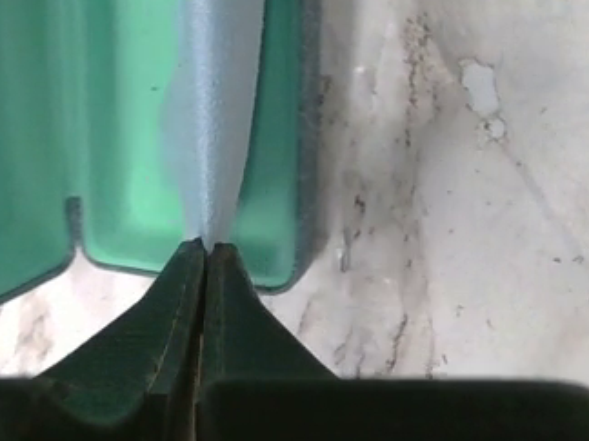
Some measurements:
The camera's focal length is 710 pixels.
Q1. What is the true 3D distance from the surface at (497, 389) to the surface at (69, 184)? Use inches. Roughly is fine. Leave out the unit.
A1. 7

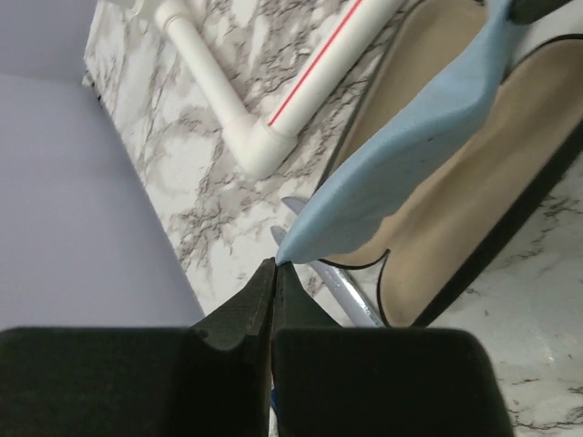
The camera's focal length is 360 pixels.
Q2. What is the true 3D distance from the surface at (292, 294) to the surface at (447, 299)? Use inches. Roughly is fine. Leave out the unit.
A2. 4

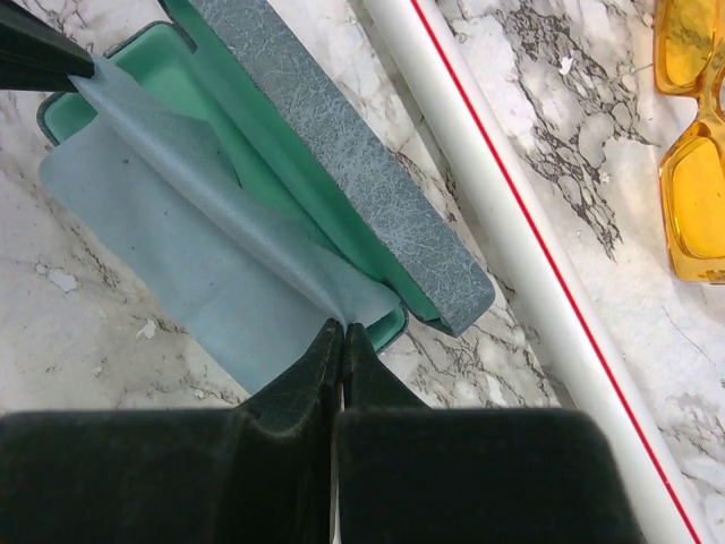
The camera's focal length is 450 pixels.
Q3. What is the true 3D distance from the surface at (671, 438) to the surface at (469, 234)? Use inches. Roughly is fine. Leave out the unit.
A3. 5

